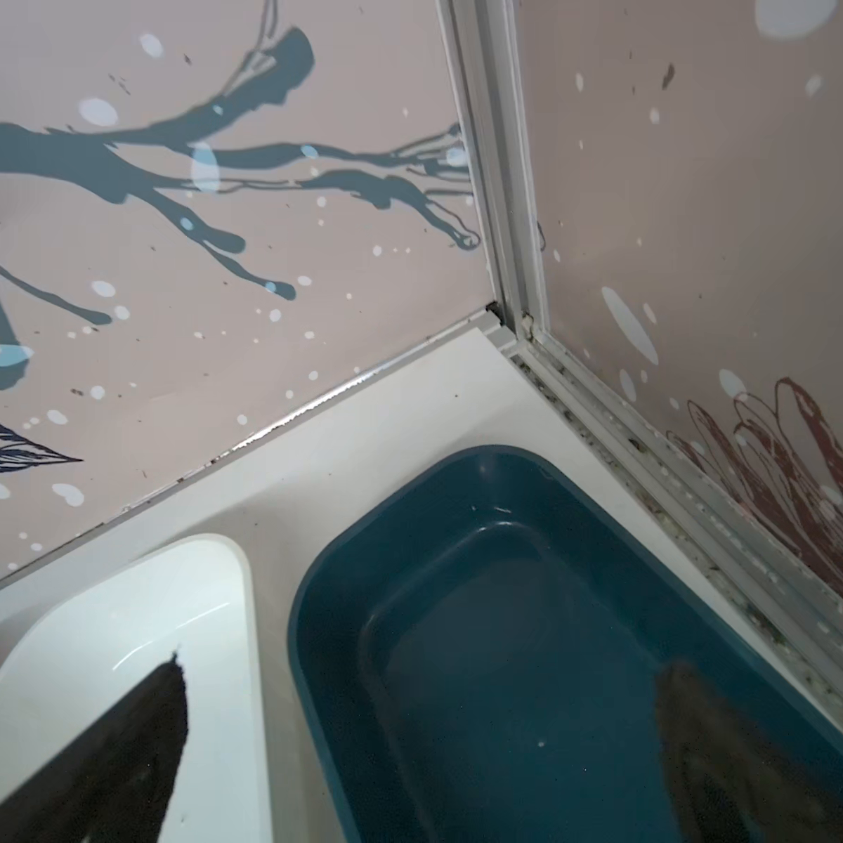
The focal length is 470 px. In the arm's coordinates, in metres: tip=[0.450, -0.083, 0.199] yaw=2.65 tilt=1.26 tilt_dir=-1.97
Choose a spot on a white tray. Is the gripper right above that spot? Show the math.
White tray: at (128, 629)
Spot straight below the gripper: (533, 820)
Error right in the picture ≈ -0.246 m
Error up in the picture ≈ 0.094 m
Picture right, in the arm's axes = (cos(yaw), sin(yaw)) = (cos(2.65), sin(2.65)) = (-0.882, 0.472)
Picture up, in the arm's axes = (-sin(yaw), cos(yaw)) = (-0.472, -0.882)
Move = error right * picture right + error up * picture up = -0.246 * (-0.882, 0.472) + 0.094 * (-0.472, -0.882) = (0.173, -0.199) m
New position = tip + move = (0.450, -0.083) + (0.173, -0.199) = (0.623, -0.282) m
Length of the move = sqrt(0.173^2 + (-0.199)^2) = 0.264 m
Lined up (within 0.02 m)? 0.264 >= 0.02, so no
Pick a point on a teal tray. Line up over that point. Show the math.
Teal tray: at (478, 583)
Spot straight below the gripper: (533, 820)
Error right in the picture ≈ -0.016 m
Error up in the picture ≈ 0.110 m
Picture right, in the arm's axes = (cos(yaw), sin(yaw)) = (cos(2.65), sin(2.65)) = (-0.882, 0.472)
Picture up, in the arm's axes = (-sin(yaw), cos(yaw)) = (-0.472, -0.882)
Move = error right * picture right + error up * picture up = -0.016 * (-0.882, 0.472) + 0.110 * (-0.472, -0.882) = (-0.038, -0.105) m
New position = tip + move = (0.450, -0.083) + (-0.038, -0.105) = (0.412, -0.188) m
Length of the move = sqrt((-0.038)^2 + (-0.105)^2) = 0.112 m
Lined up before moving (within 0.02 m)? 0.112 >= 0.02, so no
